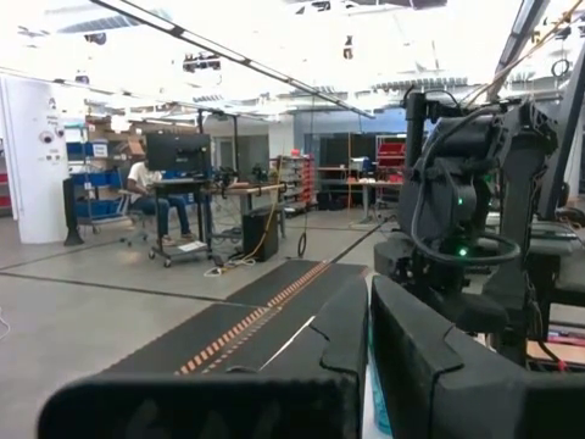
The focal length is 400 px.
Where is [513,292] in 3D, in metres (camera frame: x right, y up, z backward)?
(0.341, -0.112, -0.573)

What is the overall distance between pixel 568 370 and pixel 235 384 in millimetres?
852

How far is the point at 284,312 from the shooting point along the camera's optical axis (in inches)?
135.03

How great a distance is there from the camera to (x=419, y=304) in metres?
0.084

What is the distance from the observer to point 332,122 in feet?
20.183

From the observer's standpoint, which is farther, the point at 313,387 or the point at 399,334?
the point at 399,334

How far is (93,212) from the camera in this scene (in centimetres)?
652.7

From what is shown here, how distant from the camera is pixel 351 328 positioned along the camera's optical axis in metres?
0.073

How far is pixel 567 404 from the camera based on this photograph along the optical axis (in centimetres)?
3.3

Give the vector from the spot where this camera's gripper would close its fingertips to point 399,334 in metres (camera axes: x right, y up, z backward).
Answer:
(-0.001, -0.002, 0.035)

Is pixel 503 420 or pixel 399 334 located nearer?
pixel 503 420

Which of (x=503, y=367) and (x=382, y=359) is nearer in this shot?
(x=503, y=367)

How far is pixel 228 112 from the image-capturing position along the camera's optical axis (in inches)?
243.04

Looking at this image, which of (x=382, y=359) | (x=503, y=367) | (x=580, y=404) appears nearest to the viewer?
(x=580, y=404)

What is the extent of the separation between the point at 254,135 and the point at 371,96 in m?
1.899

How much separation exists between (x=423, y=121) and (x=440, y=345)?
48.46 inches

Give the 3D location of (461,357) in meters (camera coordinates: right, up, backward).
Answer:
(0.027, -0.022, -0.060)

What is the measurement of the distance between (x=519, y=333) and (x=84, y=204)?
6.938 m

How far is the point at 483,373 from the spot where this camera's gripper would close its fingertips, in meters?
0.054

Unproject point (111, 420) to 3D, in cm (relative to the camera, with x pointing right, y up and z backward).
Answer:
(-1.6, -1.8, -3.7)

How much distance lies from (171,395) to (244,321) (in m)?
3.395

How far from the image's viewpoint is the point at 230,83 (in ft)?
19.819

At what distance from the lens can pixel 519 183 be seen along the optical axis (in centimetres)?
55.6

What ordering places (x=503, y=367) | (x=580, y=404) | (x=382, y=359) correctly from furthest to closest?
(x=382, y=359)
(x=503, y=367)
(x=580, y=404)
